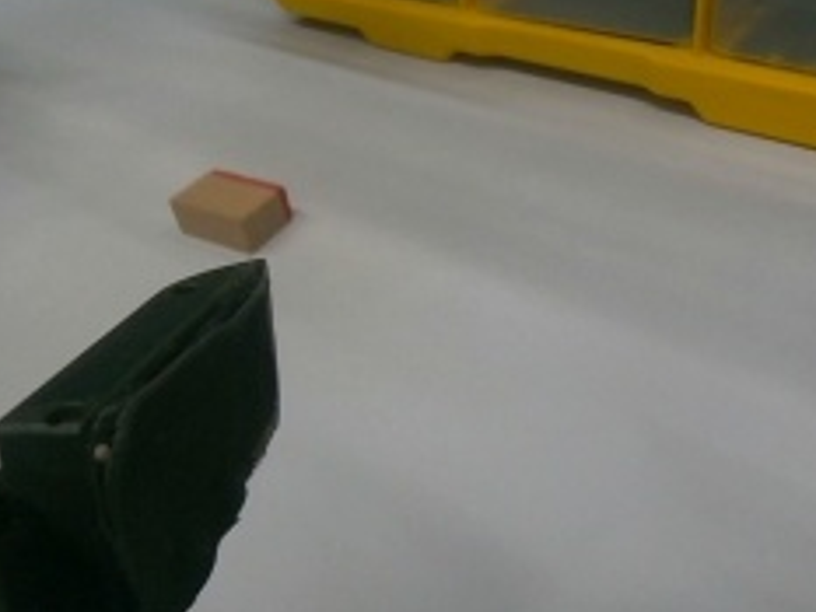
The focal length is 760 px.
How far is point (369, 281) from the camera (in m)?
0.253
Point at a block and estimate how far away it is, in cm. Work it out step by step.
Location: (232, 208)
Edges: (175, 193), (286, 225)
Apparent span = √((286 - 175)² + (225 - 193)²) = 116 px
Real span ≈ 4.2 cm
Distance from the camera = focal length × real span / apparent span = 760 × 4.2 / 116 = 27.5 cm
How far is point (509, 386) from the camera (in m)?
0.212
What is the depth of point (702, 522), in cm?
17.5
